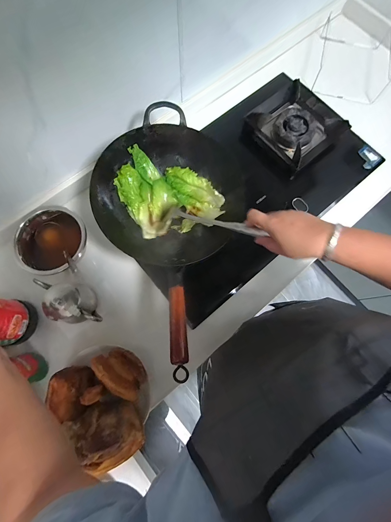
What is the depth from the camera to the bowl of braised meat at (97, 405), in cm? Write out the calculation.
Edges: (66, 367), (123, 463)
True size parallel to the image plane ≈ 24.2 cm
Size in the image = √((123 - 66)² + (463 - 367)²) = 112 px
Focal length ≈ 240 px
Depth = focal length · true size / size in the image = 240 · 24.2 / 112 = 51.9 cm
